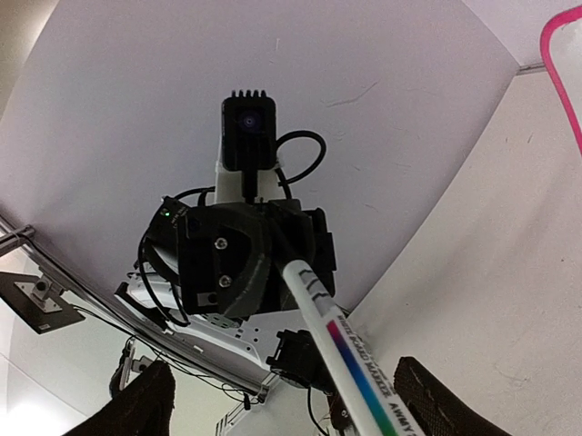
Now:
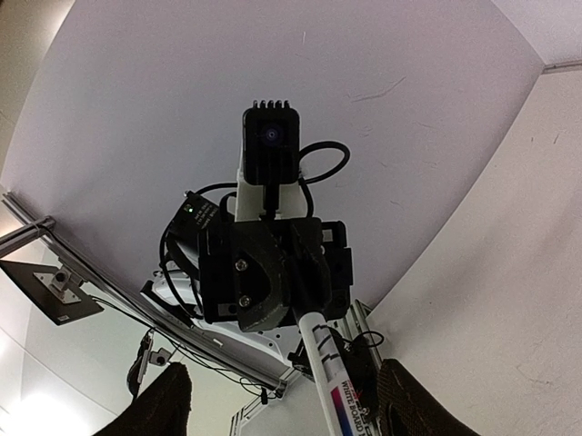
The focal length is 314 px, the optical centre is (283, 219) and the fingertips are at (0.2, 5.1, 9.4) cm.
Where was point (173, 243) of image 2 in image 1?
[150, 248]
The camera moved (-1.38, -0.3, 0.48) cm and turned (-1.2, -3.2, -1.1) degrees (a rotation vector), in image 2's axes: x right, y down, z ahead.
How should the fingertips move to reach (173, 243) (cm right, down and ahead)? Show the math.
In image 1: (150, 248)
Lens distortion: small
With the camera's turn undone = (150, 248) rotated by (1.2, 3.2, 1.1) degrees = (170, 238)
Disparity in y = 238 − 243 = -5 px, too small to triangulate
Depth ≈ 29.7 cm
Right of the camera ≈ -10.9 cm
Down from the camera ≈ 2.4 cm
Offset = (right, down, depth) − fingertips = (-10.9, 2.4, 29.7) − (0.2, 5.1, 9.4) = (-11.1, -2.7, 20.3) cm
If I closed now, would that point be between the fingertips? no
